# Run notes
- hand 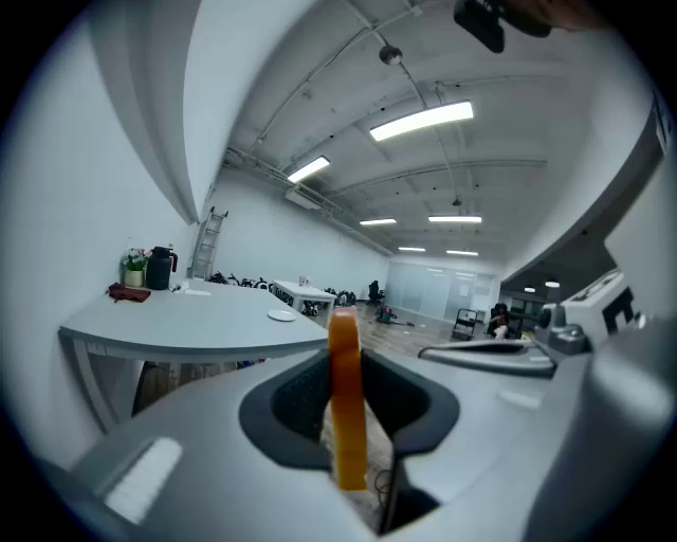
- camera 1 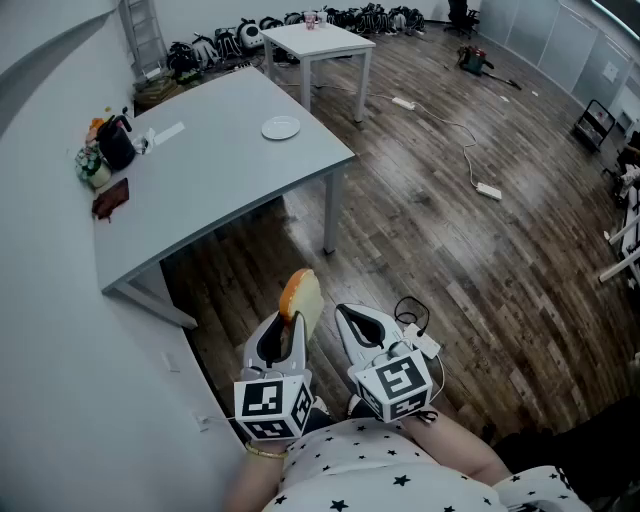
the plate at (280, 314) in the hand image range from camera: 0.80 m
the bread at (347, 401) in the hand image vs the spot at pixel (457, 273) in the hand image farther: The spot at pixel (457, 273) in the hand image
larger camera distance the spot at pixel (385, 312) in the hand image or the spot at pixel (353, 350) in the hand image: The spot at pixel (385, 312) in the hand image
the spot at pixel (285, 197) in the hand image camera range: 3.99 m
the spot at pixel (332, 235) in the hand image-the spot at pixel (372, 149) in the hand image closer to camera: The spot at pixel (372, 149) in the hand image
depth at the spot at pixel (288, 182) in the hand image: 3.55 m
